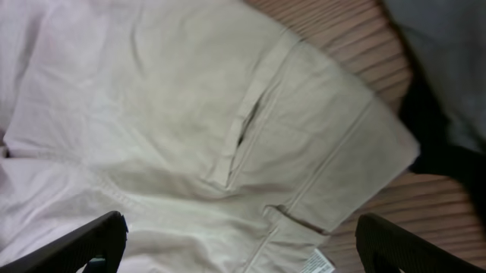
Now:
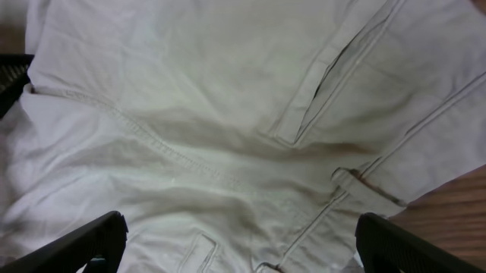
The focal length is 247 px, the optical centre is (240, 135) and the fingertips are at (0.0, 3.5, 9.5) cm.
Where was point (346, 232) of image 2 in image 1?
[284, 261]
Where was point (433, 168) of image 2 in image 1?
[341, 200]
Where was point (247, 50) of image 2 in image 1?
[184, 108]
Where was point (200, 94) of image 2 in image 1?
[150, 147]
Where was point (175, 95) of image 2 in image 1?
[130, 148]
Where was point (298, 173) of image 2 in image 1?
[234, 212]
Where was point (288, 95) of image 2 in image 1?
[218, 145]
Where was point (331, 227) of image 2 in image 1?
[270, 258]
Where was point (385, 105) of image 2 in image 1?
[292, 150]
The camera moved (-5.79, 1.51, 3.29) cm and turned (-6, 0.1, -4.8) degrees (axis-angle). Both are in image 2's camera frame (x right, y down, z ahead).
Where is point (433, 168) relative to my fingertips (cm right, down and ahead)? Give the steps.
Match in image 1: (341, 200)
Lens distortion: small
Corrected for the turn = (341, 200) rotated by (6, -0.1, 4.8) degrees = (334, 181)
Disparity in x = 334 - 433 = -99 px
Pixels from centre = 334 - 240 = 94 px
Depth = (focal length × move right - pixels from centre × move ahead) / disparity = (247 × (-5.79) - 94 × 3.29) / (-99) = (-1430.13 - 309.26) / (-99) = -1739.39 / (-99) = 17.6 cm
Right of the camera ≈ 13.9 cm
Down from the camera ≈ 2.4 cm
Offset = (right, down, depth) - fingertips = (13.9, 2.4, 17.6) - (0.0, 3.5, 9.5) = (13.9, -1.1, 8.1) cm
Between the fingers? no
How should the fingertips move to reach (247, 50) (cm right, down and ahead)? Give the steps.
Match in image 1: (184, 108)
Lens distortion: small
Corrected for the turn = (184, 108) rotated by (6, -0.1, 4.8) degrees = (186, 77)
Disparity in x = 186 - 247 = -61 px
Pixels from centre = 186 - 240 = -54 px
Depth = (focal length × move right - pixels from centre × move ahead) / disparity = (247 × (-5.79) - (-54) × 3.29) / (-61) = (-1430.13 - (-177.66)) / (-61) = -1252.47 / (-61) = 20.5 cm
Right of the camera = (x - centre x) × depth / focal length = (247 - 240) × 20.5 / 247 = 0.6 cm
Down from the camera = (y - centre y) × depth / focal length = (50 - 135) × 20.5 / 247 = -7.1 cm
Offset = (right, down, depth) - fingertips = (0.6, -7.1, 20.5) - (0.0, 3.5, 9.5) = (0.6, -10.6, 11.0) cm
Between the fingers? no
